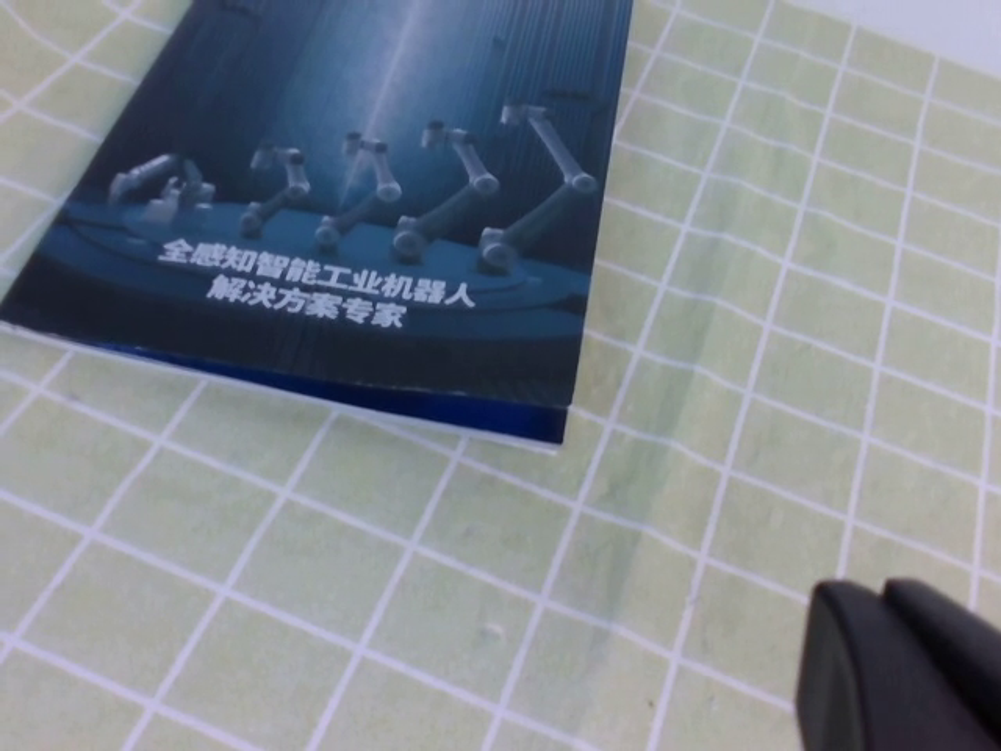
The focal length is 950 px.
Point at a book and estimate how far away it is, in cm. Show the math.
Position in the image: (338, 202)
Edge pixels: (110, 133), (599, 223)
Size in the image = √((599 − 110)² + (223 − 133)²) = 497 px
Actual size ≈ 21.2 cm
Distance = focal length × actual size / size in the image = 950 × 21.2 / 497 = 40.5 cm
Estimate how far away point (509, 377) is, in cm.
36.3
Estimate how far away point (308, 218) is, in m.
0.394
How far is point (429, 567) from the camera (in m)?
0.324
